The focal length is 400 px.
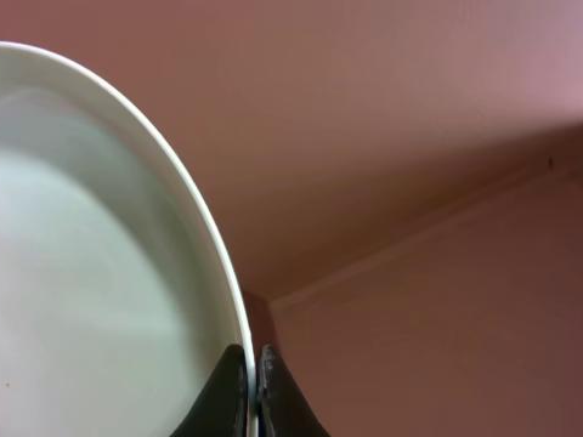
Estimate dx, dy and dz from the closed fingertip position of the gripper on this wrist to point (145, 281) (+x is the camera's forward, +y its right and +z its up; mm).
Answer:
(15, -32, 16)

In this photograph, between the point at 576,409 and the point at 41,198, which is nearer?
the point at 41,198

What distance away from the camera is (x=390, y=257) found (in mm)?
812

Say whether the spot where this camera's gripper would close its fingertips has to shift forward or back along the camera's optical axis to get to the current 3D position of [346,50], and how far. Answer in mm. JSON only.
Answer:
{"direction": "forward", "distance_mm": 378}

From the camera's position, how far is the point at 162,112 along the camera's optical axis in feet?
1.513

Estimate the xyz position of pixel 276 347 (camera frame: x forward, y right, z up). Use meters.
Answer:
(0.853, -0.035, -0.279)

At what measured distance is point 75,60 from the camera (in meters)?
0.382

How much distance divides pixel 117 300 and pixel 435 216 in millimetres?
758

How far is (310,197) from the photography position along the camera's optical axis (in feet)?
2.200

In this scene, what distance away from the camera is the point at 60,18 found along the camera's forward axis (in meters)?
0.349

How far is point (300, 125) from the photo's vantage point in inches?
21.38

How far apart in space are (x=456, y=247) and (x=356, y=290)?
0.670 ft

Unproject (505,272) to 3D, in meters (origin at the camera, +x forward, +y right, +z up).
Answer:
(0.711, 0.363, -0.092)

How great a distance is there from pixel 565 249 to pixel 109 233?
766 millimetres

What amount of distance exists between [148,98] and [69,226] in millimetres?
376

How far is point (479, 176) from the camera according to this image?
0.747m

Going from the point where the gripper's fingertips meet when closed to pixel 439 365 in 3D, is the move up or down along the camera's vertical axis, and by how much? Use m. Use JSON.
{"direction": "down", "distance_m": 0.217}

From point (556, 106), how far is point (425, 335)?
42.9 cm

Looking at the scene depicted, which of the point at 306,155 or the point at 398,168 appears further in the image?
the point at 398,168

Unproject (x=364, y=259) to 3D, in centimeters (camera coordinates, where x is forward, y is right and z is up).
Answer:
(82.9, 14.8, -8.3)

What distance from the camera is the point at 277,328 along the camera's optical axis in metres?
0.867

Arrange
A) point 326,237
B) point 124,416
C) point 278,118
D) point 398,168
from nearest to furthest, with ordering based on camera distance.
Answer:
point 124,416 → point 278,118 → point 398,168 → point 326,237

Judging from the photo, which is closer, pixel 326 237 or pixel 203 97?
pixel 203 97

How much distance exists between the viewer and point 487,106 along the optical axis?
614 millimetres

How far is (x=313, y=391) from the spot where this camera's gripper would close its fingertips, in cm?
75.1

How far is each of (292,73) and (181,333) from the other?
42.2cm

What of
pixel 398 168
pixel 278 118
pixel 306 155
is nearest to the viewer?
pixel 278 118
